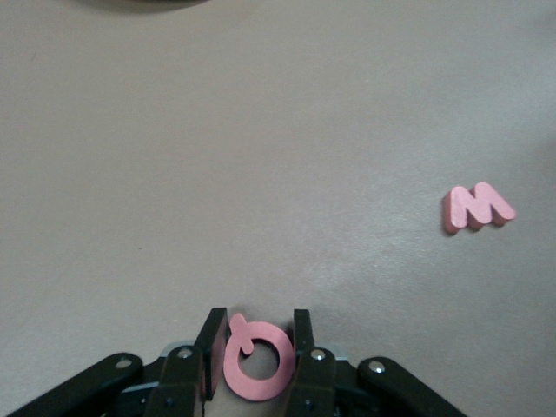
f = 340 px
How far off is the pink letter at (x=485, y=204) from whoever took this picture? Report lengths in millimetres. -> Around 182 millimetres.
